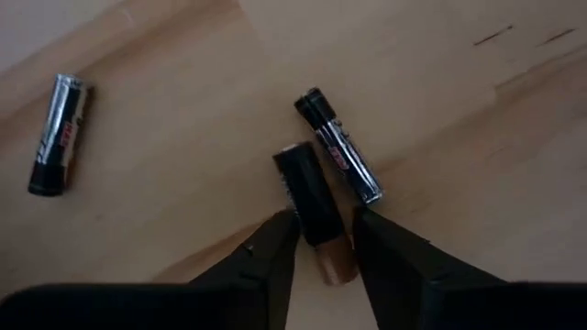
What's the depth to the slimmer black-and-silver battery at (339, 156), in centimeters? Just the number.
9.4

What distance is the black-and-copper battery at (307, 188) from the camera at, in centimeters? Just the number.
9.5

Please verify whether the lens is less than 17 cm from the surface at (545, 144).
Yes.

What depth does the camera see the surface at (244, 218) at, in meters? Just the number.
0.106

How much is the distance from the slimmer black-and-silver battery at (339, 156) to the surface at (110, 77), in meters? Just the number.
0.085

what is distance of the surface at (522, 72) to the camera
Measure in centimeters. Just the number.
9.7

